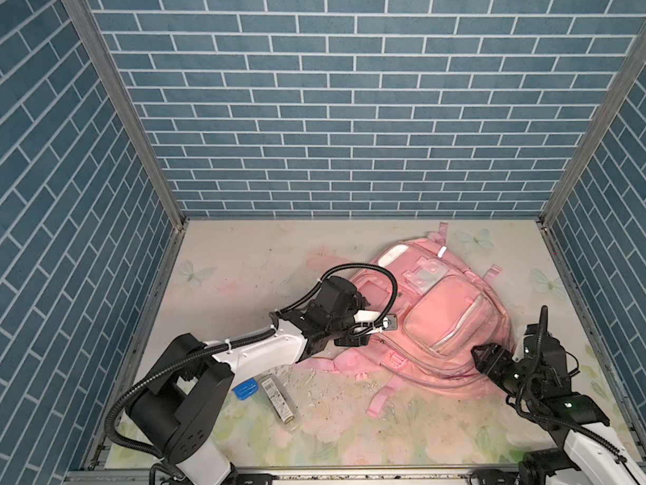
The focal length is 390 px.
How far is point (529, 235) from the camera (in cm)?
122.0
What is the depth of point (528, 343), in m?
0.67
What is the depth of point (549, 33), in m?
0.85
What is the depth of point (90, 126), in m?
0.85
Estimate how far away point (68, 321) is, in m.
0.77
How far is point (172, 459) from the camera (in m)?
0.45
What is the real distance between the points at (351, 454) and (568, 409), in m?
0.43
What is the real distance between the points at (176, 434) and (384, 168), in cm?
86.7
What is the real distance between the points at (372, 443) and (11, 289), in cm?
72.2
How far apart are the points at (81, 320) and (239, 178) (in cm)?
54.6
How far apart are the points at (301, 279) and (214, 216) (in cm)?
41.2
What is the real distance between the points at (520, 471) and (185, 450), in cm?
57.7
